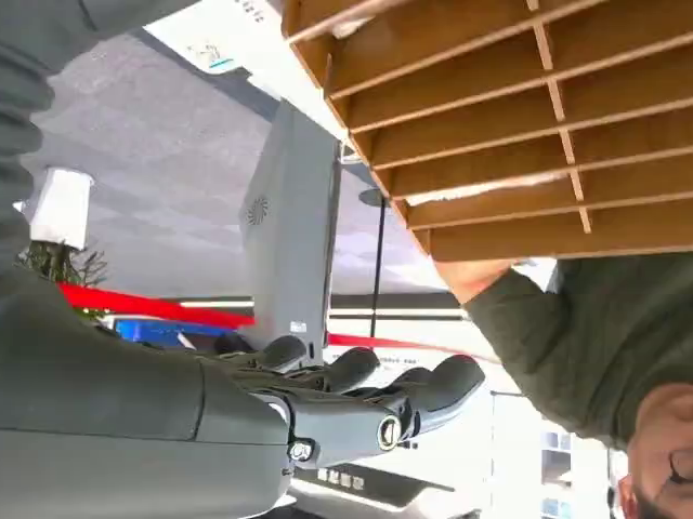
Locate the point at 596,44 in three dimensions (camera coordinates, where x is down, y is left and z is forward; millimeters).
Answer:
(-84, -97, 182)

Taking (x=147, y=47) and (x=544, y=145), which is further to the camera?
(x=147, y=47)

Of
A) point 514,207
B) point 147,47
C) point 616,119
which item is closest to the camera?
point 616,119

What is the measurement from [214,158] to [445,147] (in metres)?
2.270

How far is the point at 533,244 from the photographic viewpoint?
275mm

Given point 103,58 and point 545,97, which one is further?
point 103,58

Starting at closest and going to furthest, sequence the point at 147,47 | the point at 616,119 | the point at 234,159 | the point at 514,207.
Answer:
the point at 616,119 < the point at 514,207 < the point at 147,47 < the point at 234,159

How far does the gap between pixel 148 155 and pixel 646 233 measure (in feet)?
8.106

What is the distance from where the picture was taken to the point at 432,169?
0.266 meters

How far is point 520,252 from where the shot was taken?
0.279 meters

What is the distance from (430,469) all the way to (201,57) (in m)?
5.302

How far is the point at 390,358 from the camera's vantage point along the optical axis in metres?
5.494

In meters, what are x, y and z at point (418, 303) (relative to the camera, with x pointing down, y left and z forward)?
(0.521, -0.852, 5.575)

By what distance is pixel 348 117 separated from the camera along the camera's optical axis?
0.806 ft

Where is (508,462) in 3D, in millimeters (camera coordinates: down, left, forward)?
(2465, -1962, 5652)

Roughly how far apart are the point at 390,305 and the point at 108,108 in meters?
4.300

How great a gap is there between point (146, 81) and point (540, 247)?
5.900ft

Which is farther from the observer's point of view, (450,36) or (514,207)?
(514,207)

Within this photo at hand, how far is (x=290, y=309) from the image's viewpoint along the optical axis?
4.437ft

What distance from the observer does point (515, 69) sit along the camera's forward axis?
0.650ft

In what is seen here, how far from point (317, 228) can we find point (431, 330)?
4164mm

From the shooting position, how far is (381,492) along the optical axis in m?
5.172

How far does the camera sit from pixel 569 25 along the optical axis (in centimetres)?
19.0
